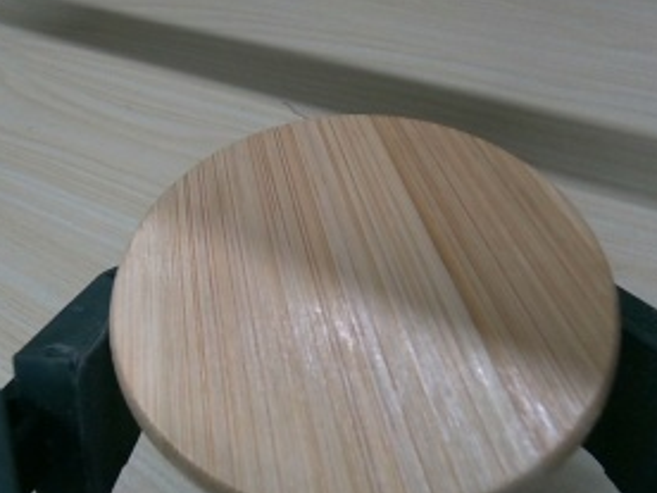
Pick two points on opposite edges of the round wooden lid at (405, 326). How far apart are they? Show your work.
Real size ~ 5.6 cm
Endpoints: (113, 326), (617, 326)
Size in pixels = 617 - 113 = 504 px
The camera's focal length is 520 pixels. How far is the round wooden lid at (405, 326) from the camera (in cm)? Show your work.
Depth = focal length * real size / size in pixels = 520 * 5.6 / 504 = 5.8 cm
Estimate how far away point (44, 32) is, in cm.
31.5
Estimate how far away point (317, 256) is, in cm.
6.4
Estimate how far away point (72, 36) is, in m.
0.309
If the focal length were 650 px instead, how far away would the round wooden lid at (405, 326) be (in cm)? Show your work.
Depth = focal length * real size / size in pixels = 650 * 5.6 / 504 = 7.2 cm
